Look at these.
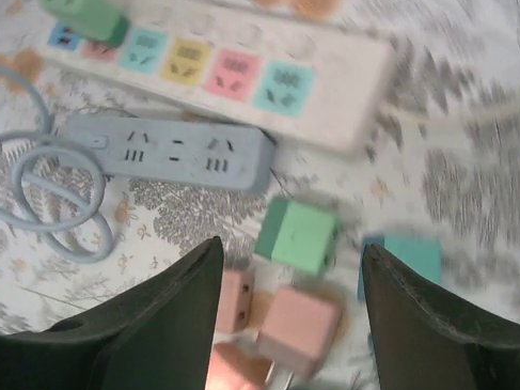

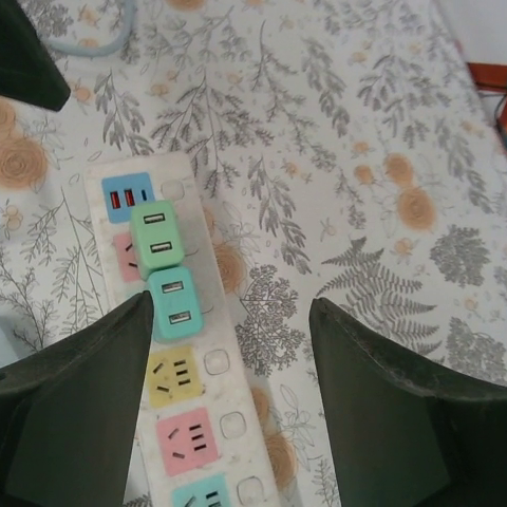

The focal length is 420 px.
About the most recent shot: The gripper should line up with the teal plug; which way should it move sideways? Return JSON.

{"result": "left"}

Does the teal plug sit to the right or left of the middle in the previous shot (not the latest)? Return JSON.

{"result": "left"}

